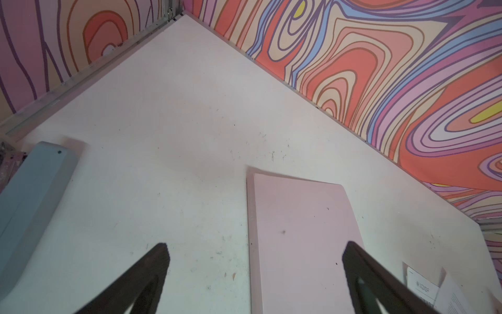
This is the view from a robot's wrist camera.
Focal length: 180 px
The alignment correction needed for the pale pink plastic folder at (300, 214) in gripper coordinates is 9 centimeters right and 14 centimeters down.
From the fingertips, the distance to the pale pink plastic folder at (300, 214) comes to 24 centimeters.
